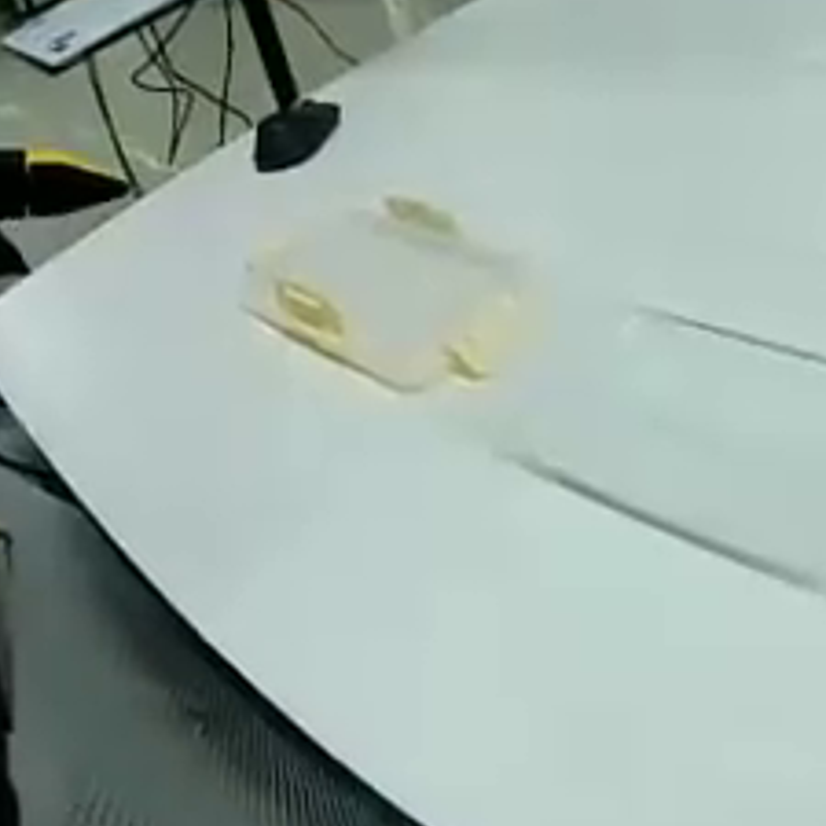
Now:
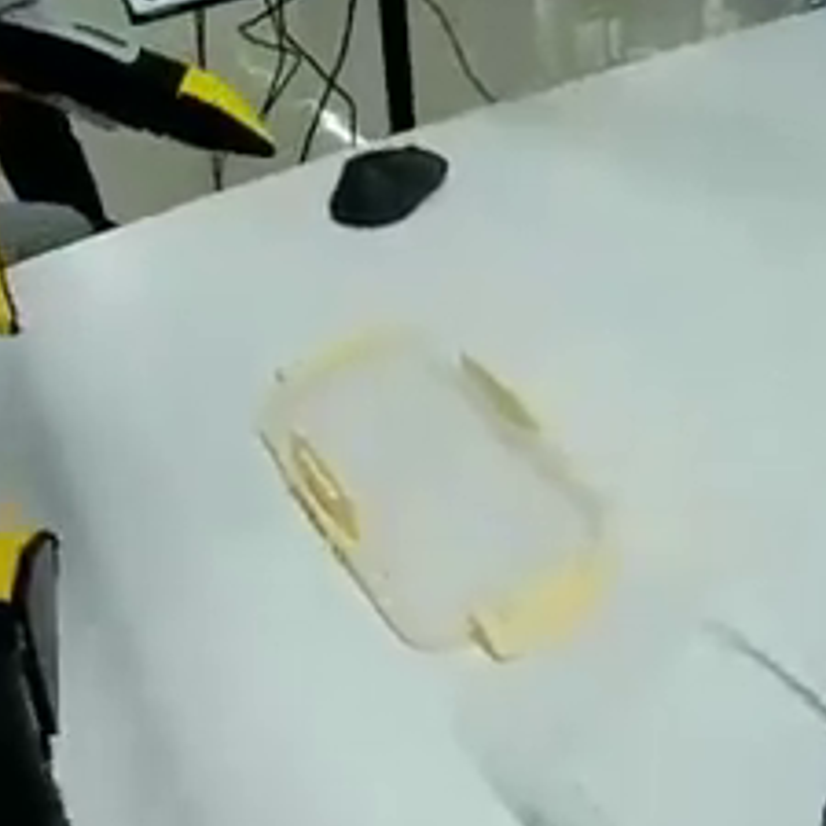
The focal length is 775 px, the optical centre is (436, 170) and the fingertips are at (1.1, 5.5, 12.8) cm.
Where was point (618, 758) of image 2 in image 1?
[589, 411]
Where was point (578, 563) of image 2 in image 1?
[517, 302]
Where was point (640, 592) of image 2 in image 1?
[572, 305]
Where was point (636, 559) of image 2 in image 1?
[562, 287]
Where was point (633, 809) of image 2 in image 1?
[617, 440]
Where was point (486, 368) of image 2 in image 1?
[407, 198]
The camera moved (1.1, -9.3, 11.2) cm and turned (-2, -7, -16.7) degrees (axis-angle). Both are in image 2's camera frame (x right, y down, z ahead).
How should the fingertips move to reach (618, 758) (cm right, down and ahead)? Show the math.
Match in image 1: (589, 411)
Lens distortion: too large to triangulate
Depth by eye ≈ 21.2 cm
Right of the camera ≈ 6.5 cm
Down from the camera ≈ 20.9 cm
Offset = (right, down, depth) - fingertips = (6.5, 20.9, 21.2) - (1.1, 5.5, 12.8) = (5.4, 15.4, 8.4) cm
Would the fingertips close on that exact spot? no
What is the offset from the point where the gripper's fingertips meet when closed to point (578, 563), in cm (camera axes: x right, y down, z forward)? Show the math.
Match in image 1: (517, 302)
Lens distortion: too large to triangulate
Depth by eye ≈ 29.5 cm
Right of the camera ≈ 6.0 cm
Down from the camera ≈ 16.7 cm
Offset = (right, down, depth) - fingertips = (6.0, 16.7, 29.5) - (1.1, 5.5, 12.8) = (4.9, 11.2, 16.7) cm
Would the fingertips close on that exact spot? no
